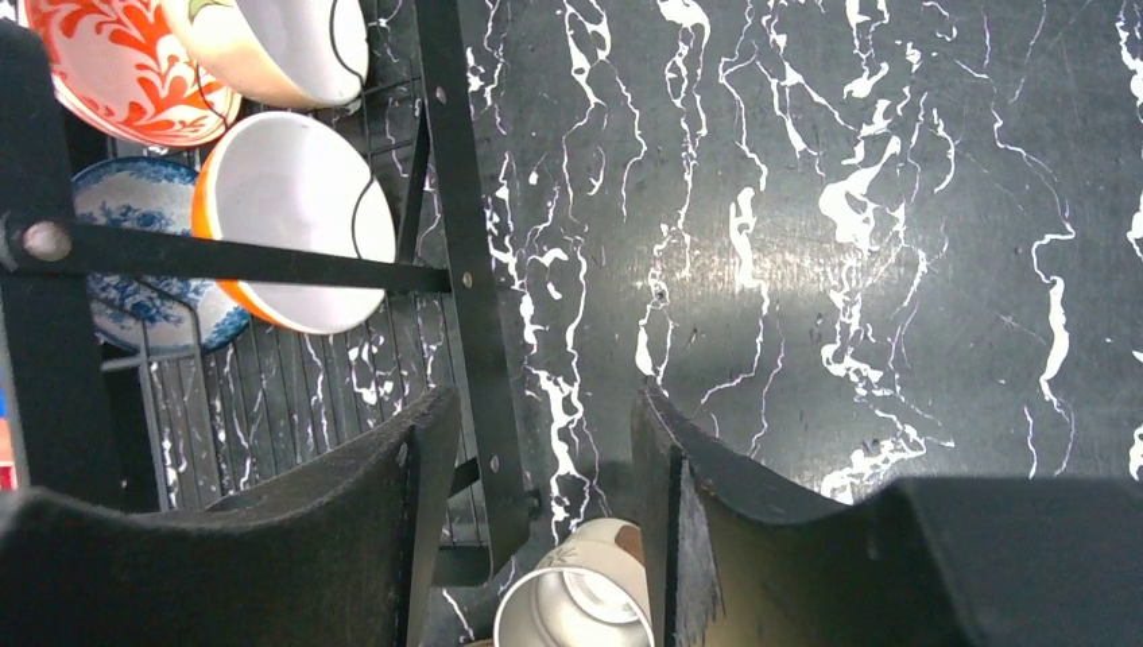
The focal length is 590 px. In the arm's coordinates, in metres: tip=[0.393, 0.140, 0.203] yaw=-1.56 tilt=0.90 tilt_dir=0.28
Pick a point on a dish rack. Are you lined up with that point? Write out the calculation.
Dish rack: at (177, 438)
Where the gripper would land, going straight down: (661, 356)
Gap right in the picture ~ -0.365 m
Gap up in the picture ~ -0.068 m
Picture right, in the arm's axes = (cos(yaw), sin(yaw)) = (cos(-1.56), sin(-1.56)) = (0.011, -1.000)
Picture up, in the arm's axes = (-sin(yaw), cos(yaw)) = (1.000, 0.011)
Move = gap right * picture right + gap up * picture up = -0.365 * (0.011, -1.000) + (-0.068) * (1.000, 0.011) = (-0.072, 0.364) m
Target = tip + move = (0.393, 0.140) + (-0.072, 0.364) = (0.321, 0.504) m
Length of the move = sqrt((-0.072)**2 + 0.364**2) = 0.371 m
Lined up (within 0.02 m)? 0.371 >= 0.02, so no
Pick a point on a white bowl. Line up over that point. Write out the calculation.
White bowl: at (287, 182)
Where the gripper would land, going straight down: (661, 356)
Gap right in the picture ~ -0.192 m
Gap up in the picture ~ 0.096 m
Picture right, in the arm's axes = (cos(yaw), sin(yaw)) = (cos(-1.56), sin(-1.56)) = (0.011, -1.000)
Picture up, in the arm's axes = (-sin(yaw), cos(yaw)) = (1.000, 0.011)
Move = gap right * picture right + gap up * picture up = -0.192 * (0.011, -1.000) + 0.096 * (1.000, 0.011) = (0.094, 0.193) m
Target = tip + move = (0.393, 0.140) + (0.094, 0.193) = (0.487, 0.333) m
Length of the move = sqrt(0.094**2 + 0.193**2) = 0.215 m
Already lined up (within 0.02 m)? 0.215 >= 0.02, so no
